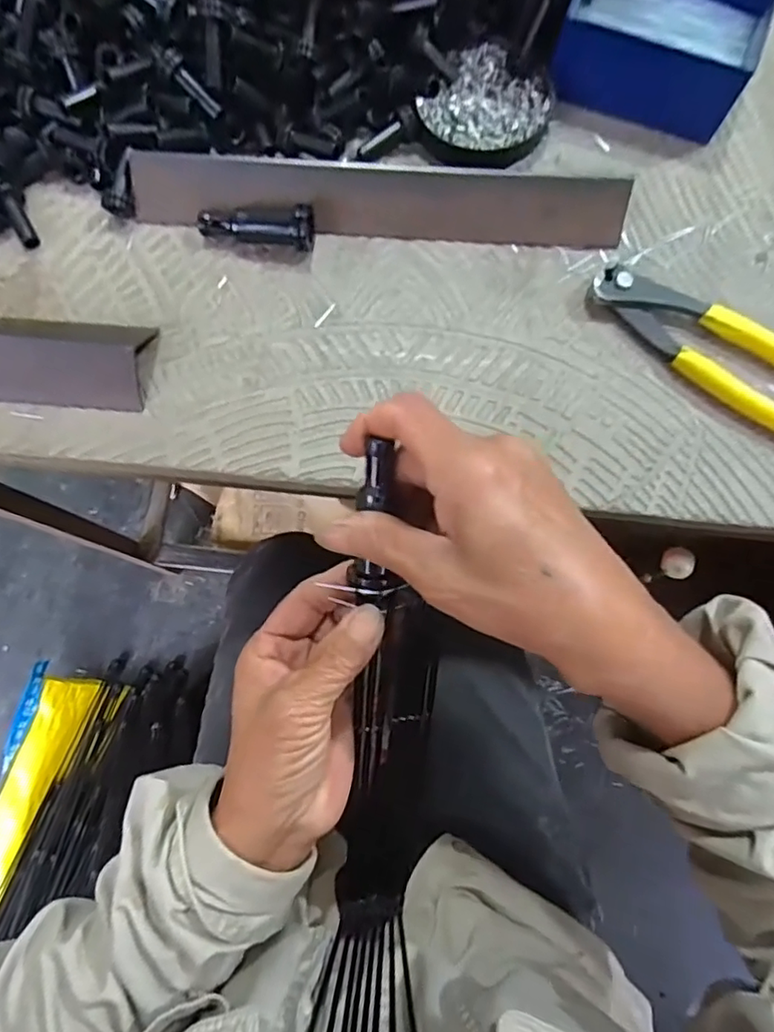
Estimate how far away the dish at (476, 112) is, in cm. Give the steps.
Endpoints: (414, 104), (553, 104)
True size ≈ 8.5 cm
Apparent size = 553 − 414 = 139 px
Focal length ≈ 570 px
Depth = focal length × true size / apparent size = 570 × 8.5 / 139 = 34.9 cm
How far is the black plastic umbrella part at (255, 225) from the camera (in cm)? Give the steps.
Endpoints: (197, 227), (314, 227)
True size ≈ 6.7 cm
Apparent size = 314 − 197 = 117 px
Depth = focal length × true size / apparent size = 570 × 6.7 / 117 = 32.6 cm
